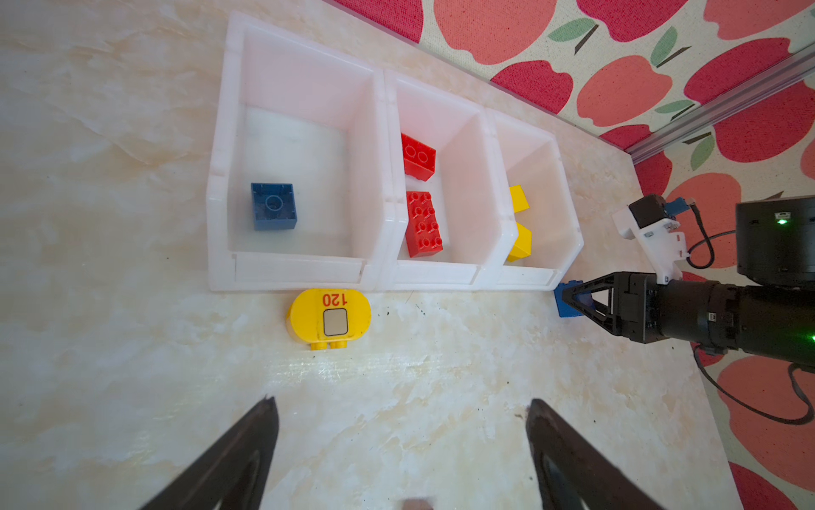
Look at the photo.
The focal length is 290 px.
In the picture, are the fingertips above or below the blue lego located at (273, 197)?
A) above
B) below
B

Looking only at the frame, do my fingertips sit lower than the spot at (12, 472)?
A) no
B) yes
A

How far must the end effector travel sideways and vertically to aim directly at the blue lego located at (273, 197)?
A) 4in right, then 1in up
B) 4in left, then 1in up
B

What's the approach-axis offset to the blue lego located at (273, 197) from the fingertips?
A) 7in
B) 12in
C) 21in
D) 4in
A

